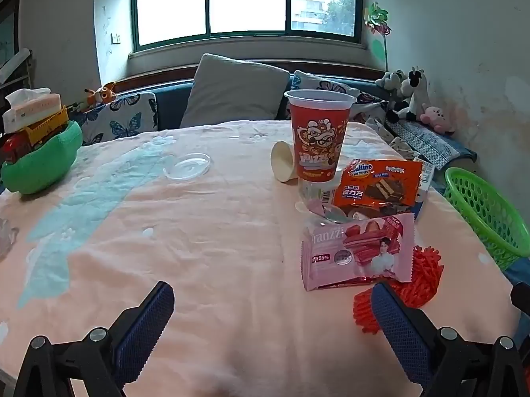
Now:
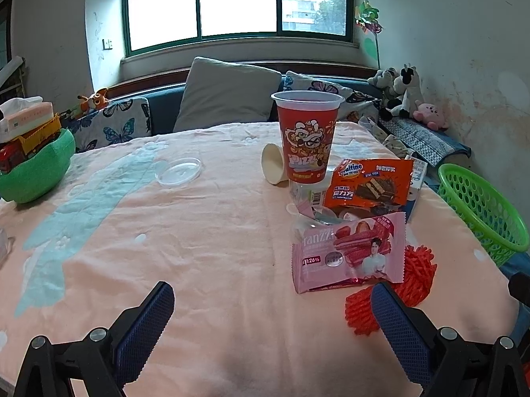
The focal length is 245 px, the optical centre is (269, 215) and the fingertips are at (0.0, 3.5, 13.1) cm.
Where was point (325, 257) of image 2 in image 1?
[335, 255]
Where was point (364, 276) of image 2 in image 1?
[372, 275]
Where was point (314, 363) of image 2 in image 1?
[322, 362]
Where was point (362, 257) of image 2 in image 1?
[371, 256]
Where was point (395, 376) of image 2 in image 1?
[396, 375]
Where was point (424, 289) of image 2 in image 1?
[431, 290]
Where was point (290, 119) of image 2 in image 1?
[302, 118]
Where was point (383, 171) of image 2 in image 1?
[392, 172]
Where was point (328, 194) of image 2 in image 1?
[337, 193]
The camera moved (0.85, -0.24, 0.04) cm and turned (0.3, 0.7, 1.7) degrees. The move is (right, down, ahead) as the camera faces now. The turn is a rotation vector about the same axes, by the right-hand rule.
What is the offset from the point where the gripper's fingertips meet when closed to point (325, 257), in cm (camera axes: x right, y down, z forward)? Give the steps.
Match in image 1: (335, 255)
Lens distortion: small
Without the rotation = (335, 255) rotated by (-0.3, -0.7, -1.7) degrees = (333, 254)
Shift in x = 333 - 325 = 8 px, too small to triangulate
Depth: about 24.8 cm
Right of the camera: about 5.8 cm
Down from the camera: about 4.5 cm
From the fingertips = (right, down, depth) - fingertips = (5.8, 4.5, 24.8) - (0.0, 3.5, 13.1) = (5.8, 1.0, 11.7) cm
Would closing now pinch that exact spot? no
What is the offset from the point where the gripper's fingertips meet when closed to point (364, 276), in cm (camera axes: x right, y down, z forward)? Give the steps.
Match in image 1: (372, 275)
Lens distortion: small
Without the rotation = (372, 275) rotated by (-0.3, -0.7, -1.7) degrees = (370, 273)
Shift in x = 370 - 364 = 6 px, too small to triangulate
Depth: about 22.7 cm
Right of the camera: about 9.5 cm
Down from the camera: about 6.2 cm
From the fingertips = (right, down, depth) - fingertips = (9.5, 6.2, 22.7) - (0.0, 3.5, 13.1) = (9.5, 2.7, 9.6) cm
Would closing now pinch that exact spot? no
